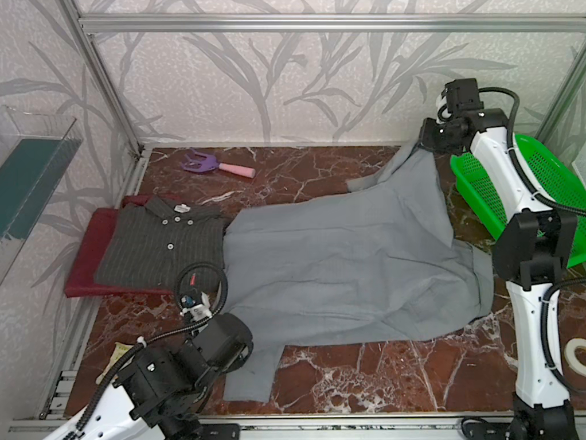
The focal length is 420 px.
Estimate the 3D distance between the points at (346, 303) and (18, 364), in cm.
64.0
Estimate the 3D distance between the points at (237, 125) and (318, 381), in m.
0.74
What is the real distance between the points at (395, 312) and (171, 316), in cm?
48.6
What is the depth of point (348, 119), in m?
1.24
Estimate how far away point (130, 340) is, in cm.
88.6
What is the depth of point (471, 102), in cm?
82.1
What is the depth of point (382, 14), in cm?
98.5
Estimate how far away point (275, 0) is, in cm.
96.1
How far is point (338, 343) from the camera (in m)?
0.88
